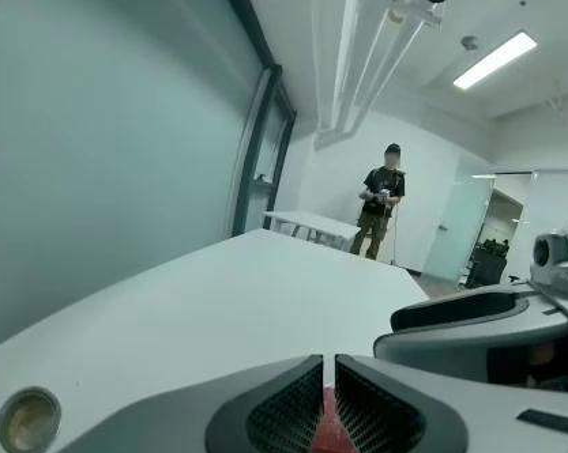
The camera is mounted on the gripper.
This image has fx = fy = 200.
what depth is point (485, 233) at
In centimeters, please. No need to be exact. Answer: Close to 281 centimetres.
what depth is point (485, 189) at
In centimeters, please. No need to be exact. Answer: Close to 274 centimetres.
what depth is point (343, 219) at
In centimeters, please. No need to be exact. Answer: Close to 334 centimetres.
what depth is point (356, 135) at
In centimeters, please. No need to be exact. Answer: Close to 313 centimetres.
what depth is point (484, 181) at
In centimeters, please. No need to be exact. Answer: Close to 274 centimetres.
